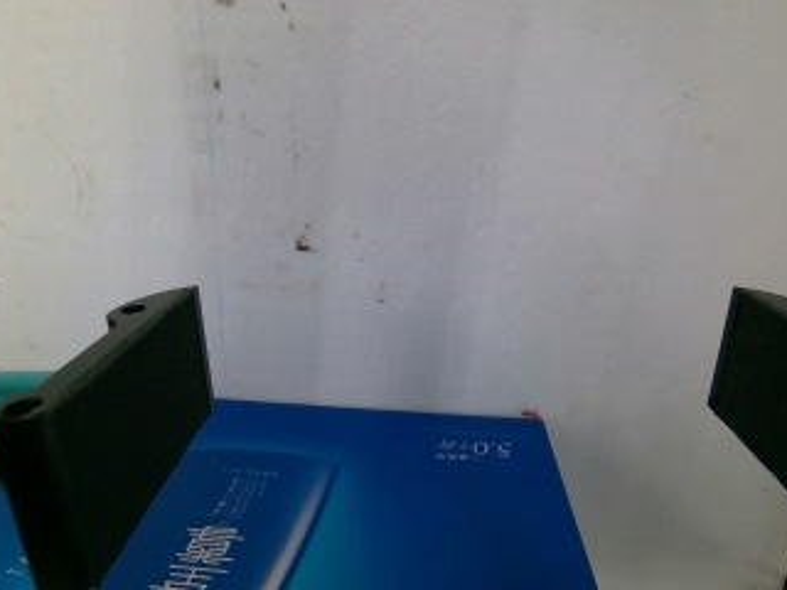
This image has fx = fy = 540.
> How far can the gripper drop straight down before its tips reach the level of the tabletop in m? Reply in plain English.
To bring its tips level with the tabletop, the hand must descend 0.132 m.
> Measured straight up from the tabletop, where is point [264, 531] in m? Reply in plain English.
Measured up from the tabletop, point [264, 531] is at 0.093 m.
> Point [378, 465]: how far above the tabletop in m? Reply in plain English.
Relative to the tabletop, the height of point [378, 465] is 0.050 m.
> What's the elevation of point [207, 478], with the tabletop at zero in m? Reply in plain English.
Point [207, 478] is 0.068 m above the tabletop.
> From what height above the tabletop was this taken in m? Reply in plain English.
The lens's height over the tabletop is 0.238 m.
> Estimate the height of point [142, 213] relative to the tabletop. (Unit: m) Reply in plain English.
Measured up from the tabletop, point [142, 213] is at 0.000 m.
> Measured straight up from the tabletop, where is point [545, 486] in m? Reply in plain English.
Measured up from the tabletop, point [545, 486] is at 0.056 m.
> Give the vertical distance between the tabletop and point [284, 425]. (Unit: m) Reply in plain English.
Relative to the tabletop, the height of point [284, 425] is 0.022 m.
